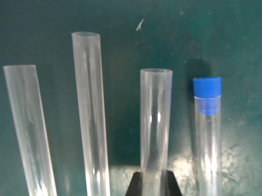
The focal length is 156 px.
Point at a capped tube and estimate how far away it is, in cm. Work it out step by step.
Location: (208, 153)
Edges: (197, 158), (221, 158)
Size in pixels = 221 - 197 = 24 px
Actual size ~ 1.5 cm
Distance = focal length * actual size / size in pixels = 156 * 1.5 / 24 = 9.8 cm
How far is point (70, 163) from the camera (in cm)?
10.6
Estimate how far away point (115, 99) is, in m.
0.100
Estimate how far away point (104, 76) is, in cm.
9.8
